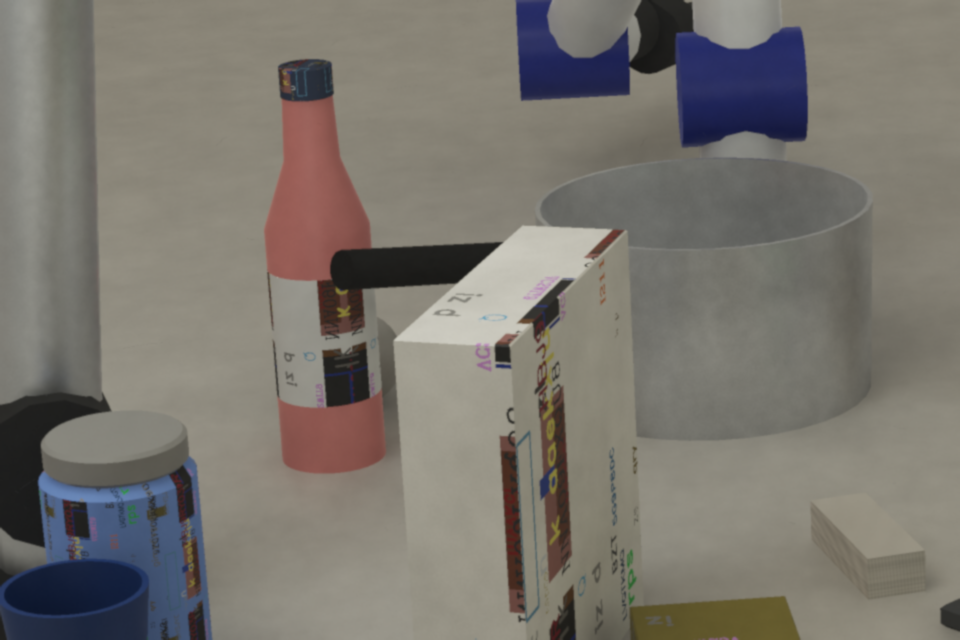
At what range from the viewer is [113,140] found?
8.283ft

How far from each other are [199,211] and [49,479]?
2.876 feet

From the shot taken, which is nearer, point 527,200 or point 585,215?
point 585,215

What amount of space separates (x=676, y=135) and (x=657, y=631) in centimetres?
103.0

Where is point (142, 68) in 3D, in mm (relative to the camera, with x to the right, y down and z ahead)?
(-302, -225, 2770)

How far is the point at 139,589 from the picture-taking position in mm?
1378

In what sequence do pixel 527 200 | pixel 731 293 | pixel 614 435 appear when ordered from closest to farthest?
pixel 614 435
pixel 731 293
pixel 527 200

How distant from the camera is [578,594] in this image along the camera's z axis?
1.442 m

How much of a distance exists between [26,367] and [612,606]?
1.010 ft

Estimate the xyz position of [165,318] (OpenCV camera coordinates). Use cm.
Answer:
(-20.9, -0.1, 205.6)

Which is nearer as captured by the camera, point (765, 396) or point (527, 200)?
point (765, 396)

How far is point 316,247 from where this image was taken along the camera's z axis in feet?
5.635

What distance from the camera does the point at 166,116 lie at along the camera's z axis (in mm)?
2593

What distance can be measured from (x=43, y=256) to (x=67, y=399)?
2.80 inches

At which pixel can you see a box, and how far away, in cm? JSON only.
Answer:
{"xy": [524, 445], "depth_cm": 135.5}

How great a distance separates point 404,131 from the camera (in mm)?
2499

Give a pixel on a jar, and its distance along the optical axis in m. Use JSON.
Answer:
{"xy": [131, 509], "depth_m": 1.422}

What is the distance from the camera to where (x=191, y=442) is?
1822mm

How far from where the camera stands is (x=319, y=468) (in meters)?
1.759
